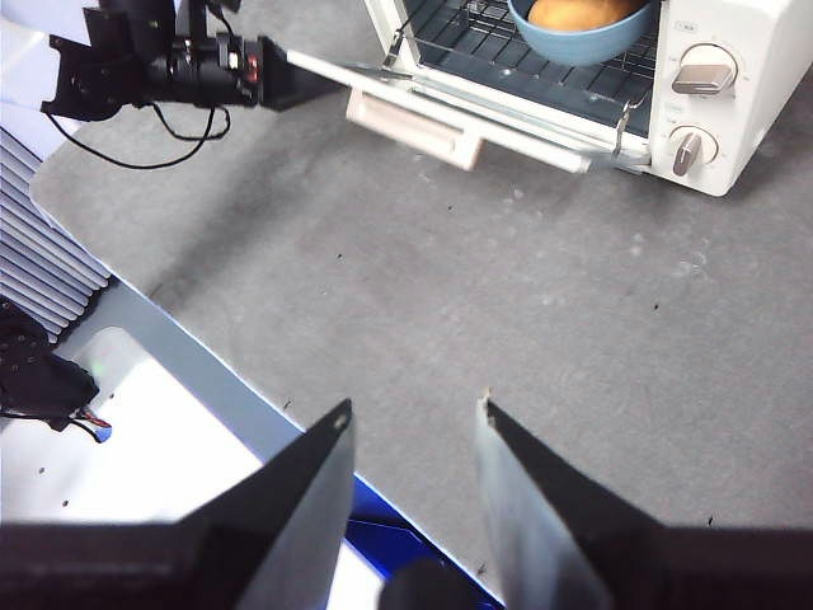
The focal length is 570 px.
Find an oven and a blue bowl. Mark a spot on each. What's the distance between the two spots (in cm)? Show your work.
Oven: at (681, 108), depth ≈ 41.6 cm
Blue bowl: at (588, 47), depth ≈ 42.7 cm
Gap across the image ≈ 8.0 cm
Depth gap = 42.7 - 41.6 = 1.1 cm
Straight-line distance = sqrt(gap across the image^2 + depth gap^2) = sqrt(8.0^2 + 1.1^2) = 8.1 cm
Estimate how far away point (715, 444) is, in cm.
41.4
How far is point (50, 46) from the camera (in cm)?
40.3
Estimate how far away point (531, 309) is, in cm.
50.1
